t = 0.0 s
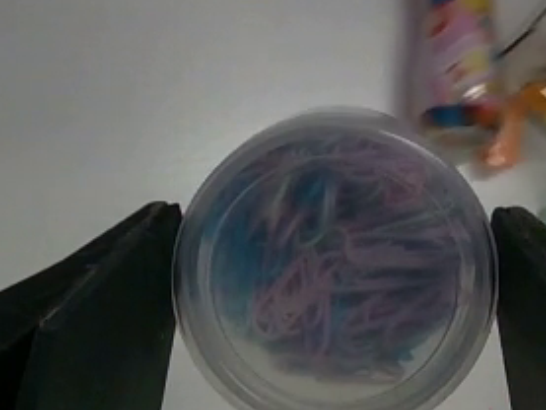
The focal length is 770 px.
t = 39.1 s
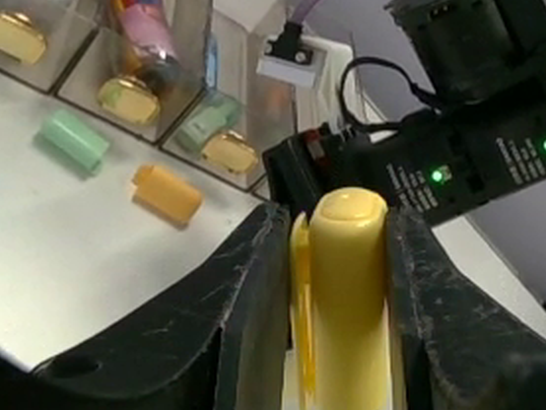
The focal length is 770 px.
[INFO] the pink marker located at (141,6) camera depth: 56.6 cm
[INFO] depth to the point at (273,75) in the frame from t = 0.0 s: 40.8 cm
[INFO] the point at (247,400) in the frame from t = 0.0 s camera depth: 14.2 cm
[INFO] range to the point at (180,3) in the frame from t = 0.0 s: 40.7 cm
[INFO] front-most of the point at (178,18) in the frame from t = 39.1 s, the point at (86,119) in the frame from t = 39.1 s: the point at (86,119) in the frame from t = 39.1 s
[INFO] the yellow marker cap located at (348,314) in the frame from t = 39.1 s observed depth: 14.2 cm
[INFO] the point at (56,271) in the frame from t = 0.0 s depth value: 11.4 cm
